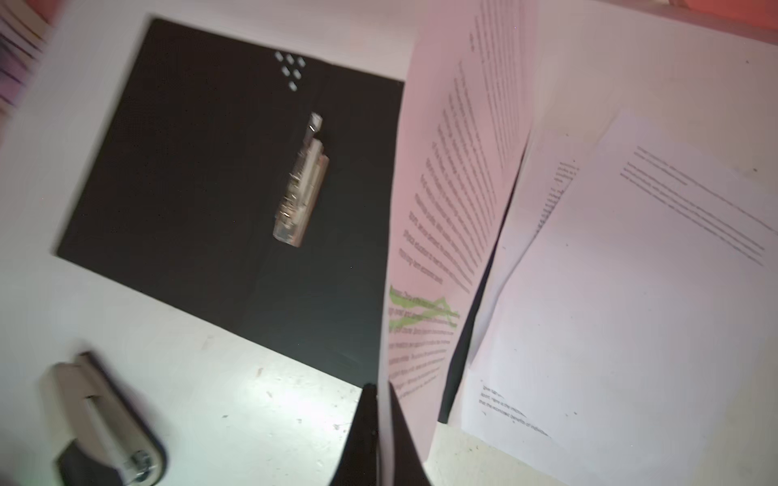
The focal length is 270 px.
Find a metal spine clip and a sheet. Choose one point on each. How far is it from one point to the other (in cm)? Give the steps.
Metal spine clip: at (306, 176), depth: about 30.2 cm
Sheet: at (636, 311), depth: about 25.8 cm
Gap across the image: about 35.0 cm
Depth gap = 30.2 - 25.8 = 4.4 cm
Straight-line distance = sqrt(gap across the image^2 + depth gap^2) = sqrt(35.0^2 + 4.4^2) = 35.3 cm
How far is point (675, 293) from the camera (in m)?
0.257
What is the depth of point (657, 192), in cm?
27.0
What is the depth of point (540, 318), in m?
0.266
